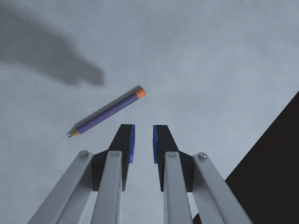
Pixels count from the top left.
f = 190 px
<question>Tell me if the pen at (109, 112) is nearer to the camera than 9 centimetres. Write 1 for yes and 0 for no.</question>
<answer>0</answer>
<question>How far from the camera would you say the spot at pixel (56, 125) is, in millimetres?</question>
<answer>Approximately 224 millimetres.</answer>
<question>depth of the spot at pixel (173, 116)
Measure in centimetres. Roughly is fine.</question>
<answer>Approximately 23 centimetres.</answer>
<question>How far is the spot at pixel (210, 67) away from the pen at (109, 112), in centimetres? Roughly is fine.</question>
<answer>Approximately 13 centimetres.</answer>
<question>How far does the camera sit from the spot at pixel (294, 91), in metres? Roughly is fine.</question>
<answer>Approximately 0.23 metres.</answer>
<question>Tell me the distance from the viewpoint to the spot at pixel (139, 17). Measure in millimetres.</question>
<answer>Approximately 203 millimetres.</answer>
